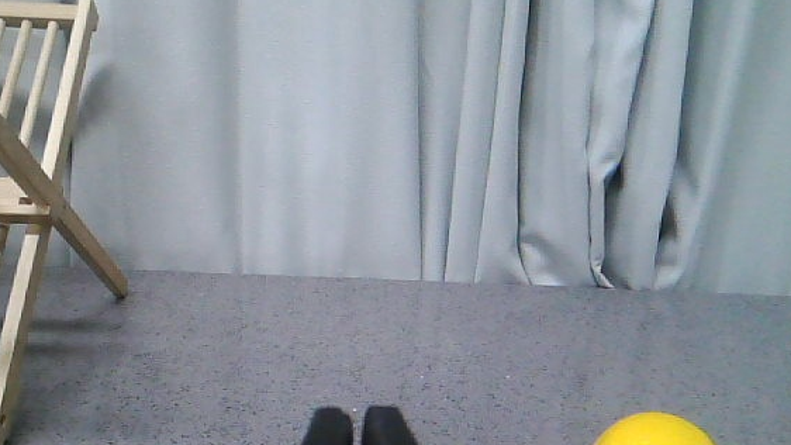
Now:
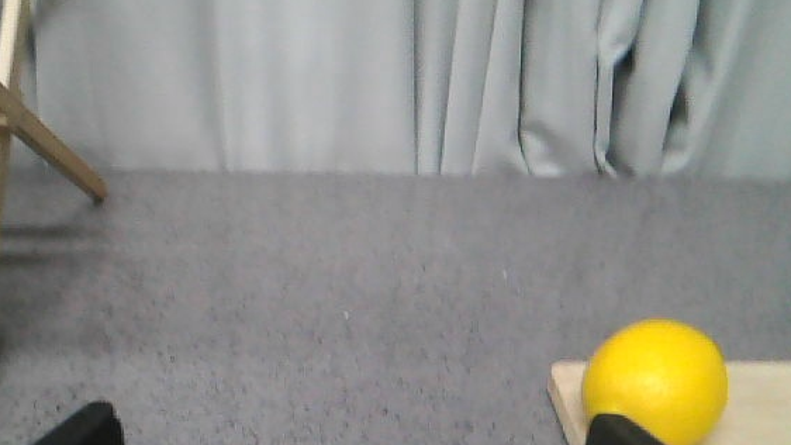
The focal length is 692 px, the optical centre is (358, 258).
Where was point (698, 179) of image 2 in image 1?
[692, 294]
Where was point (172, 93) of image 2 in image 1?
[196, 200]
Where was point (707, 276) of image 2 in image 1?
[703, 384]
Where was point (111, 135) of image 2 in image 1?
[136, 237]
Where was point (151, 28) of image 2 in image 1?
[182, 142]
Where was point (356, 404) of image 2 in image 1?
out of view
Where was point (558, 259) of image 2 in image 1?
[559, 364]
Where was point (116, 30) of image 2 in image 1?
[150, 142]
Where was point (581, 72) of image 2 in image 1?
[577, 191]
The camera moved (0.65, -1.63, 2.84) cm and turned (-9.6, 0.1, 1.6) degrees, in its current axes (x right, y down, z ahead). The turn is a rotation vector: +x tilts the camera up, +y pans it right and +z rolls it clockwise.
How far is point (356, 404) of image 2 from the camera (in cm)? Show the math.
In image 1: out of view, so can't triangulate
Depth by eye ≈ 42.4 cm
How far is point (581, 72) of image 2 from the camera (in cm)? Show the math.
In image 1: (577, 191)
Lens distortion: small
With the camera's turn undone = (577, 191) rotated by (9.6, -0.1, -1.6) degrees = (579, 65)
Parallax in y = 65 − 72 = -7 px, too small to triangulate
Depth by eye ≈ 64.8 cm
